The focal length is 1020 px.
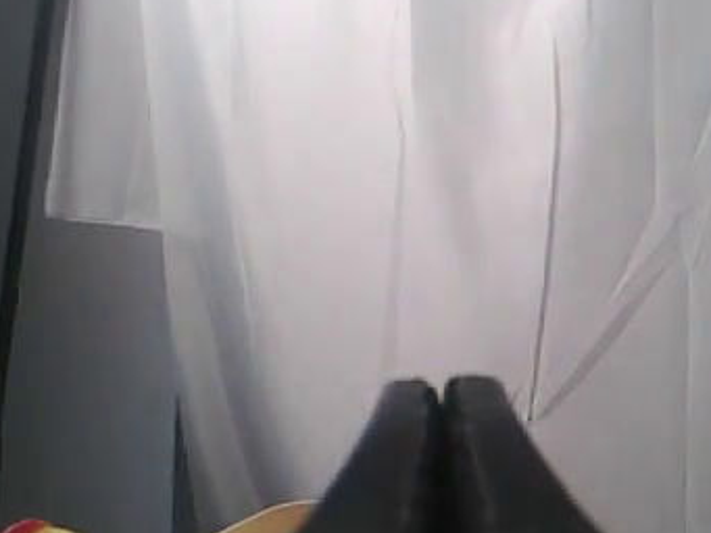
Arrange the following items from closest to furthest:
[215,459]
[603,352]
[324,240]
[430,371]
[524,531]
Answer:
[524,531] < [603,352] < [430,371] < [324,240] < [215,459]

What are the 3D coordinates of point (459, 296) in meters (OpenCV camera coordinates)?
(0.100, 0.029, 0.987)

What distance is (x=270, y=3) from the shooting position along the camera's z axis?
3.623ft

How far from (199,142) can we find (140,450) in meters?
0.471

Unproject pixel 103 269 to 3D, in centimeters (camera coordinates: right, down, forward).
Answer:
(-34.2, 0.2, 144.5)

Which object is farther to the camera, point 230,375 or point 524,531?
point 230,375

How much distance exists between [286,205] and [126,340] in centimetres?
42.7

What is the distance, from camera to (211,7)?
1.162 m

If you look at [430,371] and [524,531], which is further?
[430,371]

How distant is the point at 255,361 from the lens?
1174mm

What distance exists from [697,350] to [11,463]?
3.677ft

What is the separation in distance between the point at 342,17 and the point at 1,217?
33.85 inches

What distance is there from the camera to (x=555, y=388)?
0.935m

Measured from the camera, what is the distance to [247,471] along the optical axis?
1266 mm

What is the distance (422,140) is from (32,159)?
55.0 centimetres

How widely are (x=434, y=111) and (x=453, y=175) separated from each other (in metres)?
0.066

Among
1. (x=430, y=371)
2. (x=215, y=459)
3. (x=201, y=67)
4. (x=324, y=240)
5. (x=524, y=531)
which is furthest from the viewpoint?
(x=215, y=459)

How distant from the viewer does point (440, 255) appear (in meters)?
0.997

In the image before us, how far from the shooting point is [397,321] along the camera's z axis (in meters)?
1.035

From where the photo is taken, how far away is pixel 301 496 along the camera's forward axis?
3.727ft

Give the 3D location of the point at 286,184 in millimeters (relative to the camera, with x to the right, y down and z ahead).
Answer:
(-74, -89, 1112)

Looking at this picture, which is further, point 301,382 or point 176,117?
point 176,117

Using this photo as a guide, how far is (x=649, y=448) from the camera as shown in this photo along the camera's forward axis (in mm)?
887
